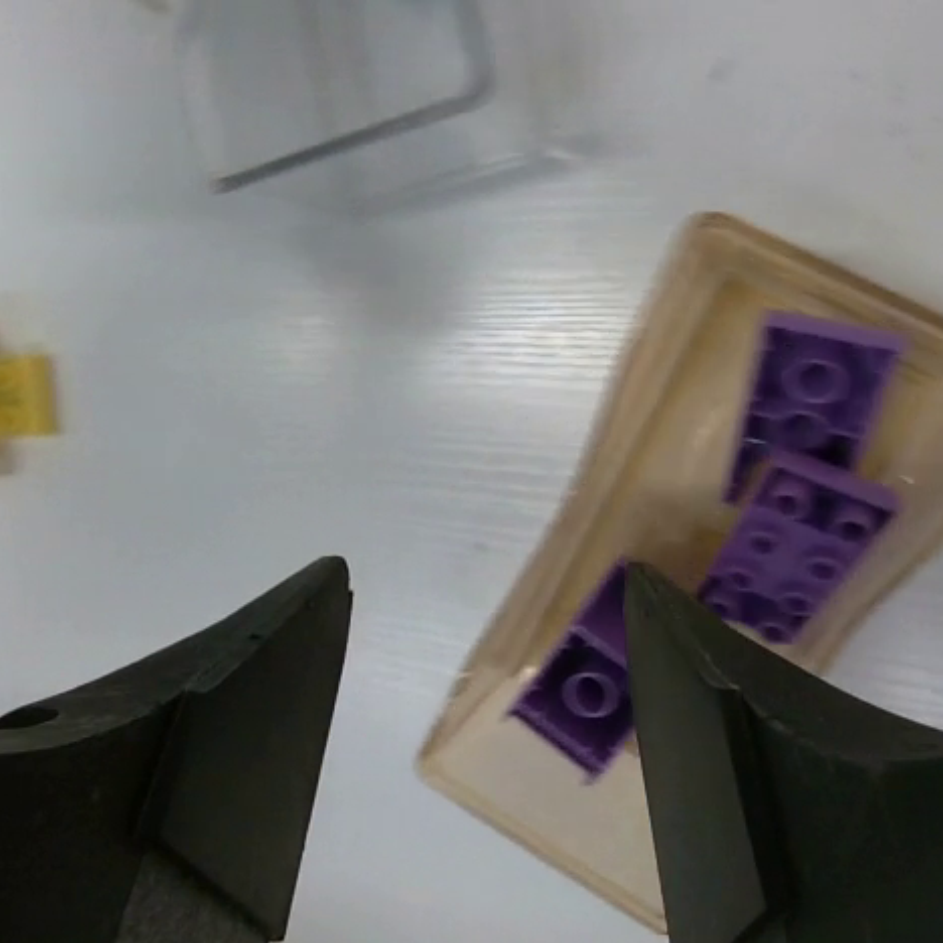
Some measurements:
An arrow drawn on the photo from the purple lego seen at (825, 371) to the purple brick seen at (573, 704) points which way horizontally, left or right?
Left
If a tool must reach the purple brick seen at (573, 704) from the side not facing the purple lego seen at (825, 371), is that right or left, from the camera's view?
Left
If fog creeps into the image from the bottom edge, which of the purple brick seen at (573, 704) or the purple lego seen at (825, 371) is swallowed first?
The purple brick
